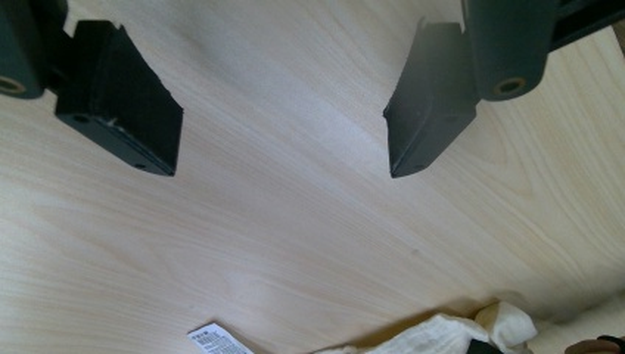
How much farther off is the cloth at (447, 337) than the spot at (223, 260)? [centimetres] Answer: 8.3 centimeters
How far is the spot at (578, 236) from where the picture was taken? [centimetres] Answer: 24.2 centimeters
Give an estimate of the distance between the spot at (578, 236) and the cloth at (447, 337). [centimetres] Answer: 13.3 centimeters
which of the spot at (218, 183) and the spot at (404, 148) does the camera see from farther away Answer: The spot at (218, 183)
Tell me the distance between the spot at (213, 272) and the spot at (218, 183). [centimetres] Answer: 7.1 centimeters
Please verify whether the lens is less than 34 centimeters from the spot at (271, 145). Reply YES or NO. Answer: YES
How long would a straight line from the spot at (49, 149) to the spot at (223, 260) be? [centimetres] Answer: 10.5 centimeters
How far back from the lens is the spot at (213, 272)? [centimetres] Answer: 20.4 centimeters
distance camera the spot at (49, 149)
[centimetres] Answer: 14.0 centimeters
